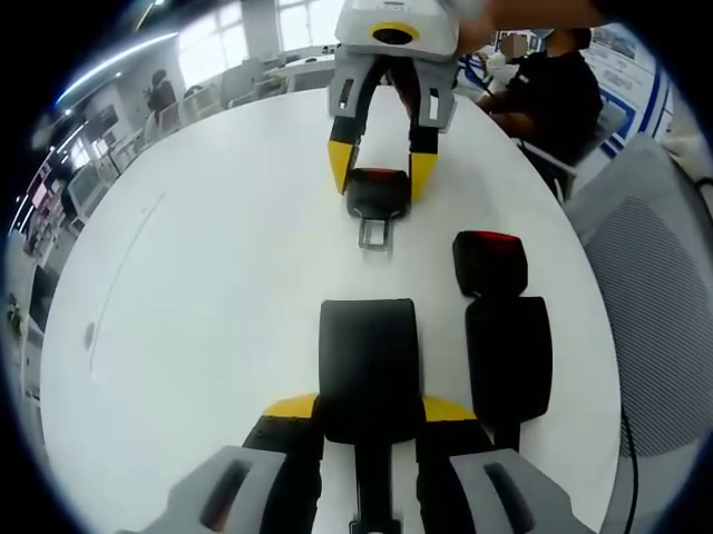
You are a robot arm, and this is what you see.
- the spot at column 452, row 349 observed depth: 5.3 inches
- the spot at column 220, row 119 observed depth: 16.8 inches
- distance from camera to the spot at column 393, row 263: 6.6 inches
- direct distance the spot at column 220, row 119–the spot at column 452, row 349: 28.4 inches
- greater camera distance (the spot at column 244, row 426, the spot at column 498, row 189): the spot at column 498, row 189
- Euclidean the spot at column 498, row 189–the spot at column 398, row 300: 7.7 inches
